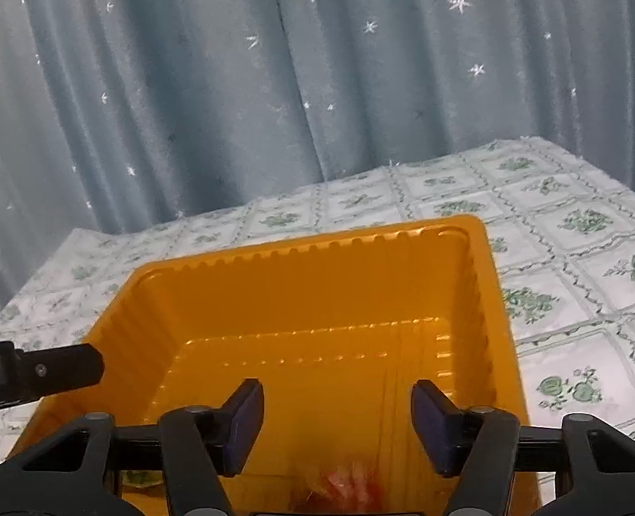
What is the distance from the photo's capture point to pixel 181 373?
1.090 ft

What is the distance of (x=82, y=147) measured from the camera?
0.654 metres

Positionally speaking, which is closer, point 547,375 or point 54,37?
point 547,375

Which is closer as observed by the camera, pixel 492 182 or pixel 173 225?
pixel 492 182

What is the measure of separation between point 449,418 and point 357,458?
0.150 meters

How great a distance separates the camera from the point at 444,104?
0.625 metres

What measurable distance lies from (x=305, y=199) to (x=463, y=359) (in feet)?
1.250

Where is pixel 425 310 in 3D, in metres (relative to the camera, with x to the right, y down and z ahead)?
(0.074, 0.036, 0.304)

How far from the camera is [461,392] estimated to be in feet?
0.791

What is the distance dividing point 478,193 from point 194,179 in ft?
1.486

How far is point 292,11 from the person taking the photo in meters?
0.546

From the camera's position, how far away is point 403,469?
0.696ft

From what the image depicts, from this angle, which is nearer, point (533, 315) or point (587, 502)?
point (587, 502)

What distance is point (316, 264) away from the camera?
312mm

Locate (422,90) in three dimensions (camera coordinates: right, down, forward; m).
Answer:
(0.155, -0.253, 0.637)

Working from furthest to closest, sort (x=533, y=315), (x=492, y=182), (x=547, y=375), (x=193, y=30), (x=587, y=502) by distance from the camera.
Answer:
(x=193, y=30)
(x=492, y=182)
(x=533, y=315)
(x=547, y=375)
(x=587, y=502)

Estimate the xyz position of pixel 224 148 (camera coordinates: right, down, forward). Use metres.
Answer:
(-0.138, -0.163, 0.649)

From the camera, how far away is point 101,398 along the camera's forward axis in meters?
0.272

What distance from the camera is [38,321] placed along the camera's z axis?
49.0 cm

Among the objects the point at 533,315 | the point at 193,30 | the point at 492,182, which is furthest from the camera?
the point at 193,30

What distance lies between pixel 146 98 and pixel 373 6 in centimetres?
36.8

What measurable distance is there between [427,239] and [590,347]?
0.128 m

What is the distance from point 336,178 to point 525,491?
57.1 cm
